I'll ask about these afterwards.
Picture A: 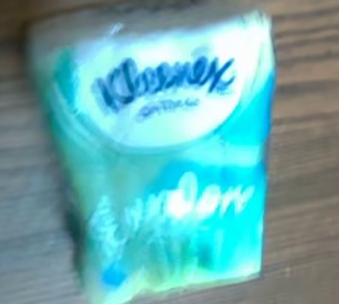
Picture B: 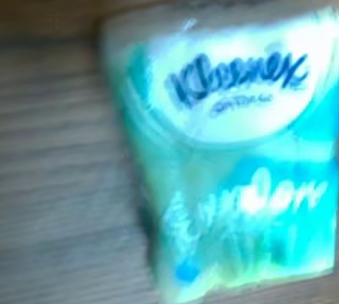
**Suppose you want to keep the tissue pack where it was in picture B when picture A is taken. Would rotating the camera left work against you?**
No.

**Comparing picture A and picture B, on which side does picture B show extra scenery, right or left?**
Left.

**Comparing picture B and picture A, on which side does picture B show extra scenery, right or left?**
Left.

